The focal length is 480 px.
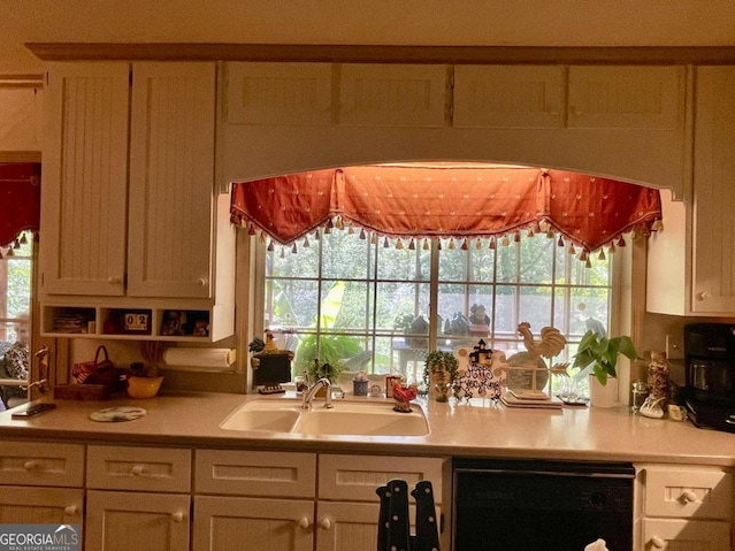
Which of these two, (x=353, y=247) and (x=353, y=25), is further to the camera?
(x=353, y=247)

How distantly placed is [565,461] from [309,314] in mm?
1403

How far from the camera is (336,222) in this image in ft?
7.86

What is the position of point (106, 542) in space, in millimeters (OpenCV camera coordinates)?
(-985, 1006, 1797)

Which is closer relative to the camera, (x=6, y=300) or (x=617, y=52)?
(x=617, y=52)

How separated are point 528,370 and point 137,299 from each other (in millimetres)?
1852

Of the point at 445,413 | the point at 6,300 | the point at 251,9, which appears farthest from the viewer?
the point at 6,300

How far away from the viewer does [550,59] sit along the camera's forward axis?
6.48 feet

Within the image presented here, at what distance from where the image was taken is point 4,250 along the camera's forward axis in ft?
8.10

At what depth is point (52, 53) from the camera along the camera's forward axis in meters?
2.05

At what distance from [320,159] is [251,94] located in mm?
403

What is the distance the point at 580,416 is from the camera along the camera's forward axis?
2.14m

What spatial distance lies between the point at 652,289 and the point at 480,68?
1315 millimetres

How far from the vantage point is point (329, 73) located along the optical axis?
2.00m

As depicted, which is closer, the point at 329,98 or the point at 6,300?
the point at 329,98

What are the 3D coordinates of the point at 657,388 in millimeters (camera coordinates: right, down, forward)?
(1332, 518, 2193)

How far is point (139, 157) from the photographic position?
6.66 ft

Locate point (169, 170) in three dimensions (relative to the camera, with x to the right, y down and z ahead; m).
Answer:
(-0.84, -0.45, 2.03)

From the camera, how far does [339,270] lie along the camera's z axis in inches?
101

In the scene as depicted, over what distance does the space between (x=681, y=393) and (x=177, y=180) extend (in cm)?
243

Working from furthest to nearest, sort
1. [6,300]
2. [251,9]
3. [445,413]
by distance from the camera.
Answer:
1. [6,300]
2. [445,413]
3. [251,9]

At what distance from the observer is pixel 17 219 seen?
2.39 m

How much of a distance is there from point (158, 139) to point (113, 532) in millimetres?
1562
